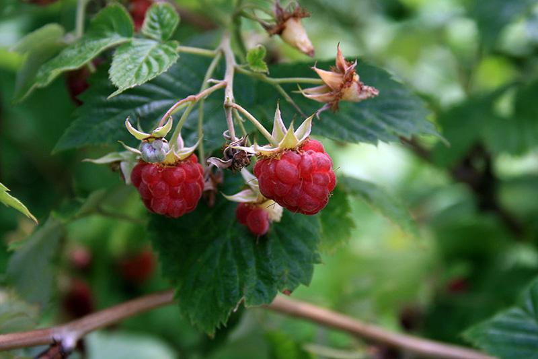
1. Report the point-to-point distance between the withered flower seen at (339, 85) and the ripe red raspberry seen at (298, 178). [meters] Just the number.
0.030
2. Give me the range from the camera to the withered flower seen at (339, 85). [meters] Just the number.
0.171
3. Along the viewing direction, how far away is the ripe red raspberry seen at (298, 178) (meters)? Just the number.
0.152
